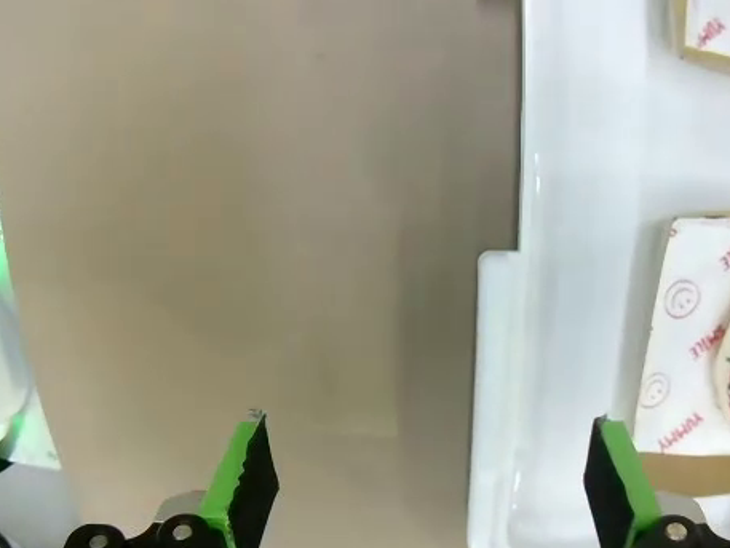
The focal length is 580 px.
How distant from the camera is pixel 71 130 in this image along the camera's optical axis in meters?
0.244

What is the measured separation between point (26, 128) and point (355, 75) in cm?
16.4

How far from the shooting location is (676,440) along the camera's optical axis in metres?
0.242

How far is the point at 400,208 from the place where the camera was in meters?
0.238

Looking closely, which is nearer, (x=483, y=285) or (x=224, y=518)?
(x=224, y=518)

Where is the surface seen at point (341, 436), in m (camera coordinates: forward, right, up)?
(0.274, -0.012, -0.079)

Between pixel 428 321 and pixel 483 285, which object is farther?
pixel 428 321

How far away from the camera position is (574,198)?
0.726 ft

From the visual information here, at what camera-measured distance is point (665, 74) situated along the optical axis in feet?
0.665

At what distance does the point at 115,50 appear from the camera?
231 millimetres

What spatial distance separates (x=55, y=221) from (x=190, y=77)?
0.100 meters

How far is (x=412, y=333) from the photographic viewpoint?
253 mm

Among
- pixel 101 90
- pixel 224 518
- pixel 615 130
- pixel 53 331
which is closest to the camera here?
pixel 224 518

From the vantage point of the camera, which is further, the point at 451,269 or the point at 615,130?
the point at 451,269

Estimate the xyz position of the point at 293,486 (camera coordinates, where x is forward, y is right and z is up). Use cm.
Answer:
(28.6, -3.8, -11.0)

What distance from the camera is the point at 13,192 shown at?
0.838 ft

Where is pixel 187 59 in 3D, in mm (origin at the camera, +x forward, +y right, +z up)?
(230, -77, 92)

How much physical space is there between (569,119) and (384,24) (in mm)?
83

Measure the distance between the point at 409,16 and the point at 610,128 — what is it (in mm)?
92

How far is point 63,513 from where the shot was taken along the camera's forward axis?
1.595 m

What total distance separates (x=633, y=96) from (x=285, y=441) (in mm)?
225

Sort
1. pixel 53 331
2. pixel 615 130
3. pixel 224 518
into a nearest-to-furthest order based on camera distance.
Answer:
pixel 224 518 → pixel 615 130 → pixel 53 331

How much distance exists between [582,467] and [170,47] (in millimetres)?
269
